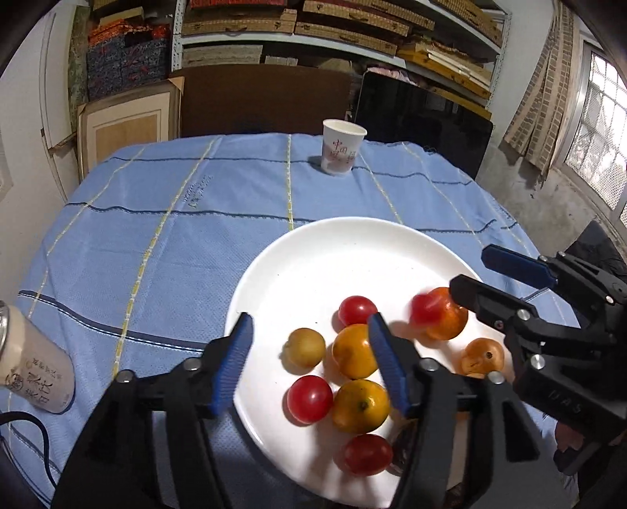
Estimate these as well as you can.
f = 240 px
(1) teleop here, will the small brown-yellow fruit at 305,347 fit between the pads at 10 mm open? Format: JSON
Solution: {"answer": false}
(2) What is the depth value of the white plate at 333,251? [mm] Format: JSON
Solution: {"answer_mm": 228}
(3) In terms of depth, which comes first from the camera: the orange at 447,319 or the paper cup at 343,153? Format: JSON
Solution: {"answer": "orange"}
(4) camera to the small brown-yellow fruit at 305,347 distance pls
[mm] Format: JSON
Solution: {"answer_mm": 149}
